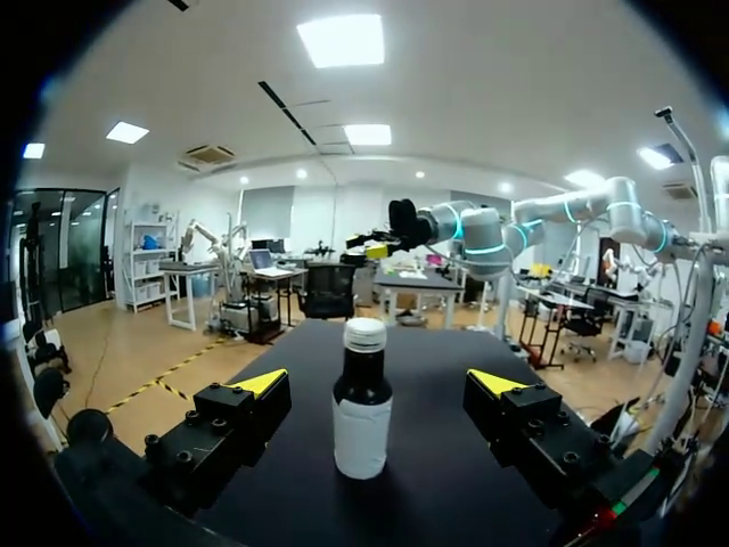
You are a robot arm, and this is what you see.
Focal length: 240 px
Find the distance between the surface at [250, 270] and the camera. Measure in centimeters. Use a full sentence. The surface at [250, 270] is at a depth of 226.3 cm.
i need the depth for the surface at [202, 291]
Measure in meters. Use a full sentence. Along the camera's viewing axis, the surface at [202, 291] is 3.700 m out.
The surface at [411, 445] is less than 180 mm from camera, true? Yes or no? no
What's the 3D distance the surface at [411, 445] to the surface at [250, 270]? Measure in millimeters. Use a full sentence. From the surface at [411, 445] to the surface at [250, 270] it is 2399 mm.
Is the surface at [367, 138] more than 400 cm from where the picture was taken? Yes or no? no
